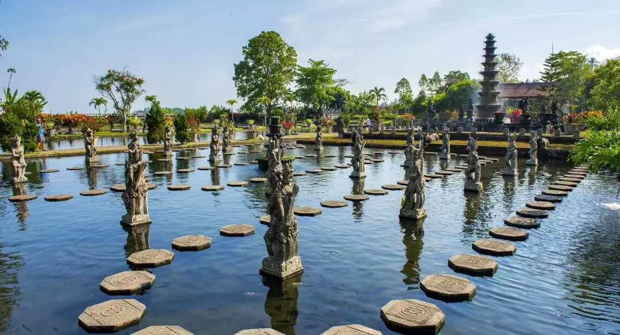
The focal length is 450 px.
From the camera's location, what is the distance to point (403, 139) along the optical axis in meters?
44.4

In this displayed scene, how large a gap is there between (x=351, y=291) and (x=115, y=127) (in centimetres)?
7057

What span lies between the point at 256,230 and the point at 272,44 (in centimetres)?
5824

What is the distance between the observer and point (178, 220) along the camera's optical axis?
14.5 meters

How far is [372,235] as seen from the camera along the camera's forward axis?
42.4ft

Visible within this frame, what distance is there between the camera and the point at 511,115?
67312mm

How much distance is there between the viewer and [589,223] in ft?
46.1

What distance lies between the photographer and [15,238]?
1261cm

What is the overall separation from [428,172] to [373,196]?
7853 millimetres

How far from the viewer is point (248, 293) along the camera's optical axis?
8.97 m

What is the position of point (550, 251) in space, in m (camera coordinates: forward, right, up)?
(11.44, 6.17, -2.15)

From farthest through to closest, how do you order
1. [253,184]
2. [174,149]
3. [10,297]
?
[174,149] → [253,184] → [10,297]

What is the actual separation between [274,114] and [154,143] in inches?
1283

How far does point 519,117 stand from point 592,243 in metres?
54.0

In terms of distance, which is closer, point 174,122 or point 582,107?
point 174,122

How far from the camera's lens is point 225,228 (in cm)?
1314

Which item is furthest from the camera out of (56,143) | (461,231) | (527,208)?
(56,143)

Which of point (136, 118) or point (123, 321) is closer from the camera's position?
point (123, 321)

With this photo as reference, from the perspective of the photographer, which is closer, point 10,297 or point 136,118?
point 10,297

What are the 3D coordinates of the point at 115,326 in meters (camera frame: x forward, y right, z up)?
(7.48, -3.28, -2.66)

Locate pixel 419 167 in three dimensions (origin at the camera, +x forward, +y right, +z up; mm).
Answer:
(14180, 3483, 0)

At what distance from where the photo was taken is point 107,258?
11.0 meters

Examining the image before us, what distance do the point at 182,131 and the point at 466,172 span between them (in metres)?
29.8
